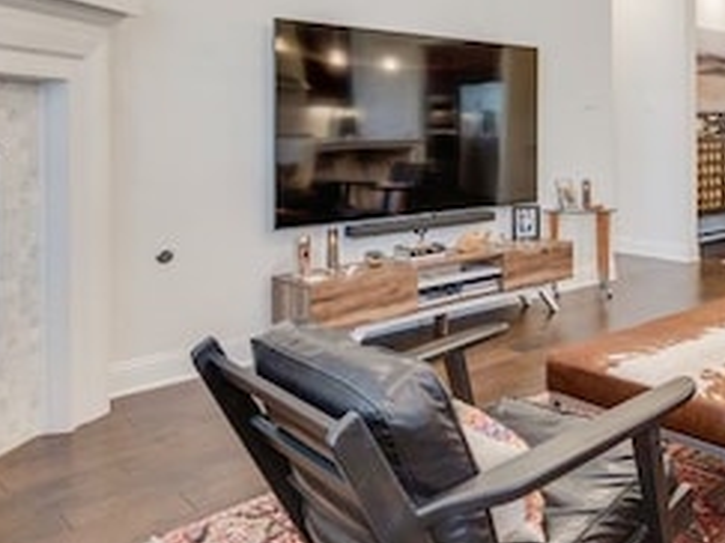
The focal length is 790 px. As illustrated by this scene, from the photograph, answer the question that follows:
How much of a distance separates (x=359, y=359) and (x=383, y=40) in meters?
3.08

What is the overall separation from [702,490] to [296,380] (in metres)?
1.57

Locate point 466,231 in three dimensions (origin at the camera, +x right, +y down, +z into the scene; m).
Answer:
(0.65, -0.25, 4.84)

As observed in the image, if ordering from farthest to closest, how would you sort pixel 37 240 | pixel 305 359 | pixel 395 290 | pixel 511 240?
1. pixel 511 240
2. pixel 395 290
3. pixel 37 240
4. pixel 305 359

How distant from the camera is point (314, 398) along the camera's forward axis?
1.48 metres

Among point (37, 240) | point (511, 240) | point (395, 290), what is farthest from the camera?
point (511, 240)

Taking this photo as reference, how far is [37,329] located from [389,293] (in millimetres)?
1450

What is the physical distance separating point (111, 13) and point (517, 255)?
7.90ft

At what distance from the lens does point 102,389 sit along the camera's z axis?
362 centimetres

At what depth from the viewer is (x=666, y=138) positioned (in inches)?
246

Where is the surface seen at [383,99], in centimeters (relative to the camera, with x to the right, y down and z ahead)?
(12, -93, 424)

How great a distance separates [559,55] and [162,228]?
280 centimetres

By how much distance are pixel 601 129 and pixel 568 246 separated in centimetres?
118

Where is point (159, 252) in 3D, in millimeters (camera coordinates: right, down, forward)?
(-845, -123, 3877)

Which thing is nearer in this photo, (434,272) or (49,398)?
(49,398)

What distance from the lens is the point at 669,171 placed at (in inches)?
247

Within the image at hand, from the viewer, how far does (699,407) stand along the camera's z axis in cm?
203

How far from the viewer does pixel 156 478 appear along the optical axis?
304 centimetres

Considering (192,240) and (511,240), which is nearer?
(192,240)

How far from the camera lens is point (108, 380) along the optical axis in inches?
147

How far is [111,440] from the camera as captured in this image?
3.39m

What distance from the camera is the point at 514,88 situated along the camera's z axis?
188 inches

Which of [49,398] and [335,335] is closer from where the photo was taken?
[335,335]
